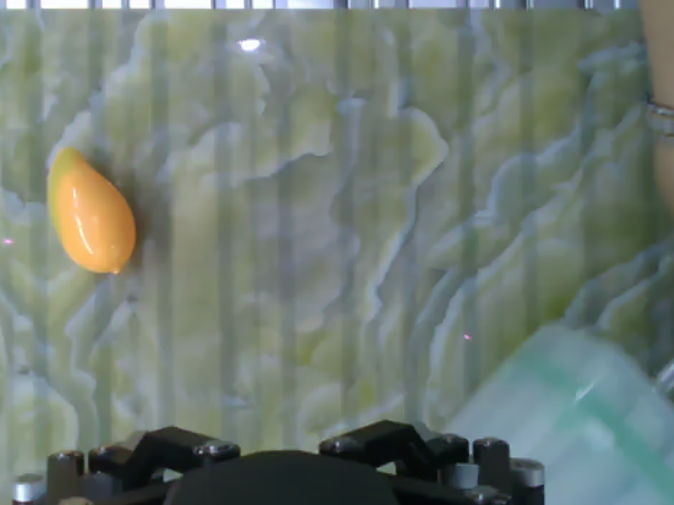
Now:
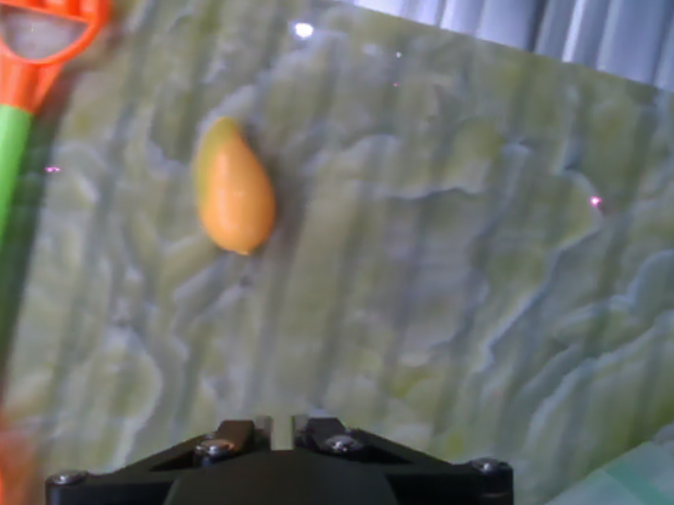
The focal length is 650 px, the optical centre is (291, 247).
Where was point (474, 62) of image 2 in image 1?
[291, 33]
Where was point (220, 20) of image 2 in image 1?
[39, 59]
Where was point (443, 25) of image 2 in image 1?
[254, 5]
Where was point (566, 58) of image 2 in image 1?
[376, 4]
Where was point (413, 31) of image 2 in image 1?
[226, 18]
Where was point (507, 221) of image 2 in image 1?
[360, 172]
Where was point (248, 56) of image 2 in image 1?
[76, 84]
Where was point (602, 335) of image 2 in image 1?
[475, 252]
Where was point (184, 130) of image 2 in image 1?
[33, 171]
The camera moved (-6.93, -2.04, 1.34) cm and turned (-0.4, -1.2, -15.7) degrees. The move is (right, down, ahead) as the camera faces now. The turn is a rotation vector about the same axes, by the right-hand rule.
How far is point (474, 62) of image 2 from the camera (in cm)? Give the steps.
Same point in image 1: (291, 33)
Lens distortion: small
Without the rotation = (291, 33) rotated by (0.4, 1.2, 15.7) degrees = (363, 38)
Shift in x = 363 - 474 = -111 px
Pixels from centre = 363 - 291 = 72 px
Depth = (focal length * move right - pixels from centre * move ahead) / shift = (650 * (-6.93) - 72 * 1.34) / (-111) = (-4504.5 - 96.48) / (-111) = -4600.98 / (-111) = 41.5 cm
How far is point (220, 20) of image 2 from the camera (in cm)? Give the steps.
Same point in image 1: (39, 59)
Lens distortion: small
Without the rotation = (39, 59) rotated by (0.4, 1.2, 15.7) degrees = (114, -4)
Shift in x = 114 - 220 = -106 px
Pixels from centre = 114 - 291 = -177 px
Depth = (focal length * move right - pixels from centre * move ahead) / shift = (650 * (-6.93) - (-177) * 1.34) / (-106) = (-4504.5 - (-237.18)) / (-106) = -4267.32 / (-106) = 40.3 cm
